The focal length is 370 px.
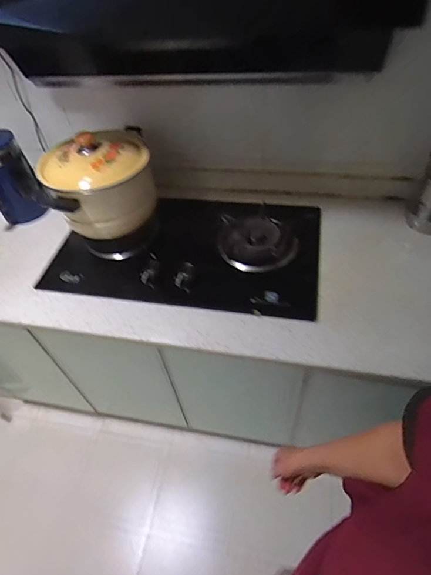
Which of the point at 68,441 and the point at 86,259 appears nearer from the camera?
the point at 86,259

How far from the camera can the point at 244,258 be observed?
0.944 metres

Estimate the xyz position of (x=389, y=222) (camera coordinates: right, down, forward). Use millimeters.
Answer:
(453, -169, 969)

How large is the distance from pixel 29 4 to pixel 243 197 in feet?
2.328

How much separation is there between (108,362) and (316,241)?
733 millimetres

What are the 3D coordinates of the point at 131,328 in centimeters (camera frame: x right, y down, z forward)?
(-19.6, 9.6, 87.1)

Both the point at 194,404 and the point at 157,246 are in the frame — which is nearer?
the point at 157,246

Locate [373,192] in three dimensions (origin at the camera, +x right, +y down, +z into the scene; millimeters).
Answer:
(409, -246, 964)

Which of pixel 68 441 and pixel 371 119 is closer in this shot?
pixel 371 119

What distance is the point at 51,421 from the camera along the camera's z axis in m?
1.516

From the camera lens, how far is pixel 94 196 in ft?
2.799

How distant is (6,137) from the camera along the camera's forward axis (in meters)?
1.026

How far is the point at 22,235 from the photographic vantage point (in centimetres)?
109.4

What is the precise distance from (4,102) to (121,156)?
0.552 meters

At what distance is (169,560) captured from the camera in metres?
1.196

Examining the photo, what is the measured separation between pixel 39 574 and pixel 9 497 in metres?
0.295

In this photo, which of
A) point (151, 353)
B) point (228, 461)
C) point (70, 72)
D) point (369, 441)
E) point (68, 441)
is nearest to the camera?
point (369, 441)

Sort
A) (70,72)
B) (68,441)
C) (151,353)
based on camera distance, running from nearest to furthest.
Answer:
(151,353) < (70,72) < (68,441)

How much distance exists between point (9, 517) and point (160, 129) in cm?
149.4

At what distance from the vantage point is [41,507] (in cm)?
138.4

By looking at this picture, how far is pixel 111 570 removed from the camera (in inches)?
48.21

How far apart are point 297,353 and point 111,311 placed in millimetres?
449

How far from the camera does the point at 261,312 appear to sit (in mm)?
848
